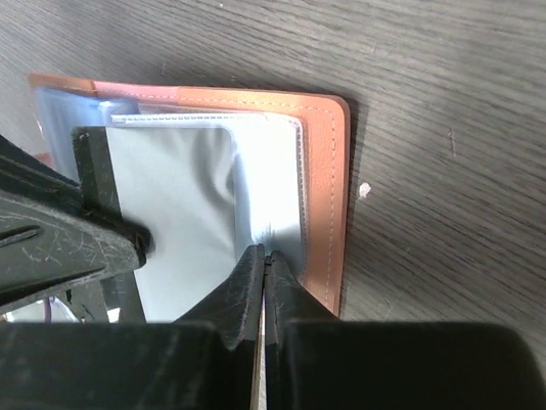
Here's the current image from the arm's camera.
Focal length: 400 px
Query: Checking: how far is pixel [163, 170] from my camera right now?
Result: 0.137 m
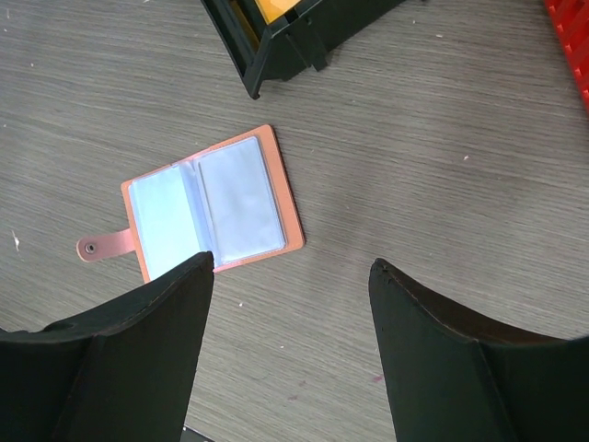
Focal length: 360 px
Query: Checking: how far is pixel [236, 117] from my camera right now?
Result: 0.305 m
